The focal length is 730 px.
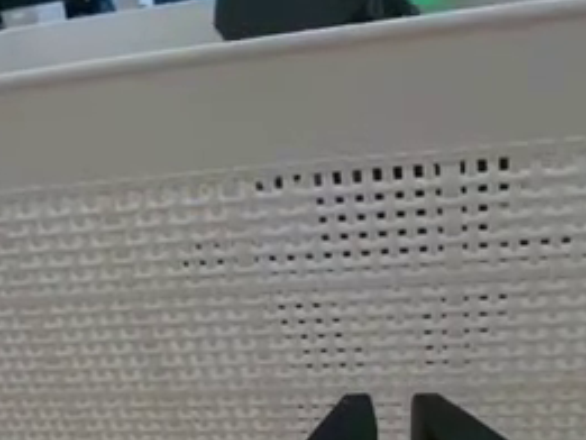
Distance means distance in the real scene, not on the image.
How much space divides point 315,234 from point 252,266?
16mm

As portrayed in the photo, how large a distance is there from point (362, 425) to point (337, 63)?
66 millimetres

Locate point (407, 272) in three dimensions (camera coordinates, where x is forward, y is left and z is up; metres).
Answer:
(0.144, -0.023, -0.011)

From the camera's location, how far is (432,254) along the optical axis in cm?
14.1

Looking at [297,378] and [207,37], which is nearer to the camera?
[297,378]

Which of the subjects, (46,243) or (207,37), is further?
(207,37)

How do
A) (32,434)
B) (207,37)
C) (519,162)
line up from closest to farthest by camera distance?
(519,162)
(32,434)
(207,37)

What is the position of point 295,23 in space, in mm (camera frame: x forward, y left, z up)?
(259, -1, 67)

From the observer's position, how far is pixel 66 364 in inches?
6.77

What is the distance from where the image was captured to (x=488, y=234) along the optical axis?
0.137 m

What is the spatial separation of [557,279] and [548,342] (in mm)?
15

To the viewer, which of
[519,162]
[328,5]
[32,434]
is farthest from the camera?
[328,5]

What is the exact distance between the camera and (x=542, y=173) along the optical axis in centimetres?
13.0

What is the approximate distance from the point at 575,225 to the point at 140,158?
0.084 m

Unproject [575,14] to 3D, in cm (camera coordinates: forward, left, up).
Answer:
(11.8, -4.5, 3.3)

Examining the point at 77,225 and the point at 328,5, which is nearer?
the point at 77,225

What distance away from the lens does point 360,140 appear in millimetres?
135

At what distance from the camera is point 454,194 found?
13.5 cm

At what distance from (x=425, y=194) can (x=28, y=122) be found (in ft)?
0.257

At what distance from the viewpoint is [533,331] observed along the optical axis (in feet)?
0.472

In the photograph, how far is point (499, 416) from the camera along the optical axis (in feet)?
0.506

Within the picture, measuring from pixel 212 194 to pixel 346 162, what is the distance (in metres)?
0.028

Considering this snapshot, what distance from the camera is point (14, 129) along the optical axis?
147 millimetres
